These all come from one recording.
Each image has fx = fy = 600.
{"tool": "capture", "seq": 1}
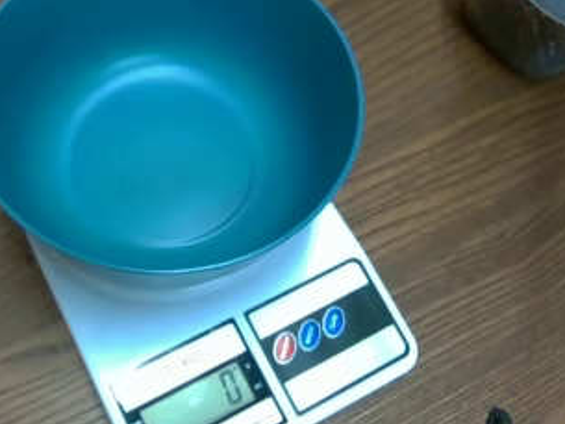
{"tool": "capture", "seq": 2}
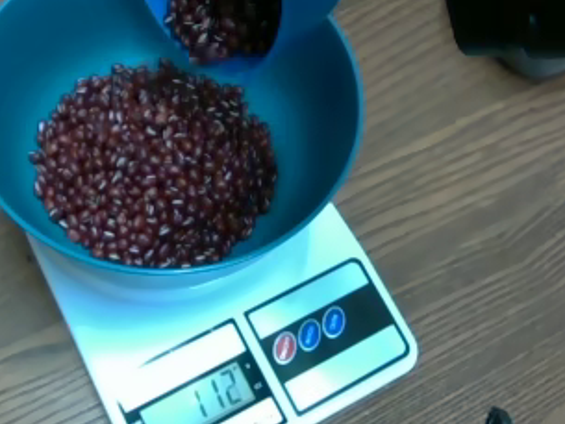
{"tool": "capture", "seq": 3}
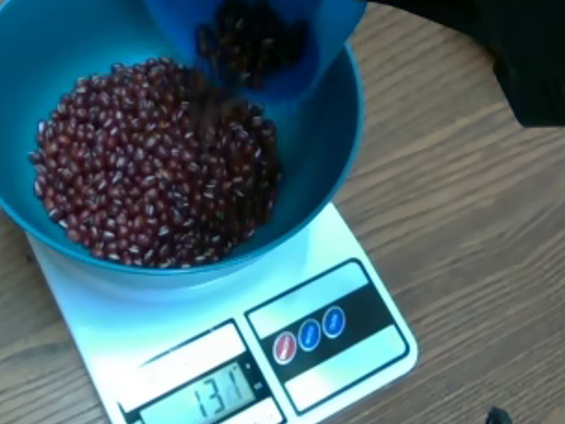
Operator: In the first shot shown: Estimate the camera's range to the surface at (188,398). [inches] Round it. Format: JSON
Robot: {"result_in": 11}
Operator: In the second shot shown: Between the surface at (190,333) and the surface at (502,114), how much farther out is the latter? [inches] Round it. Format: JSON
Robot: {"result_in": 5}
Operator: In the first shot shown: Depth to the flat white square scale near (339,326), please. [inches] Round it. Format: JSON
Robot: {"result_in": 12}
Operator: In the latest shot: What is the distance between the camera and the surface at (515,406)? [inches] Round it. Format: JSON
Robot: {"result_in": 13}
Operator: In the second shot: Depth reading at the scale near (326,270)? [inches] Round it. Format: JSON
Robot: {"result_in": 12}
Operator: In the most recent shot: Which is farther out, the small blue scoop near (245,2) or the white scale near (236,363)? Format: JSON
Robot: {"result": "white scale"}
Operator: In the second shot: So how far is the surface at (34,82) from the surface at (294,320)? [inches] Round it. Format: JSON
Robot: {"result_in": 7}
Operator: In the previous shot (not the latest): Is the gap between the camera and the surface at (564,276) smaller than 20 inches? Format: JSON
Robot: {"result": true}
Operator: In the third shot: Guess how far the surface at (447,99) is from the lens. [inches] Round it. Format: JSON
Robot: {"result_in": 16}
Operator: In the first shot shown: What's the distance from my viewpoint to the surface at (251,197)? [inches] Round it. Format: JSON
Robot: {"result_in": 12}
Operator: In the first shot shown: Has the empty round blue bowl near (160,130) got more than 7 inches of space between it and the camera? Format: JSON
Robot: {"result": true}
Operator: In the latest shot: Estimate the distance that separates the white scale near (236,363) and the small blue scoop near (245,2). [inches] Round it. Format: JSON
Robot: {"result_in": 6}
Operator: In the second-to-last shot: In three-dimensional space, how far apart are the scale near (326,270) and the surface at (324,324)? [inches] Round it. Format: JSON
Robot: {"result_in": 1}
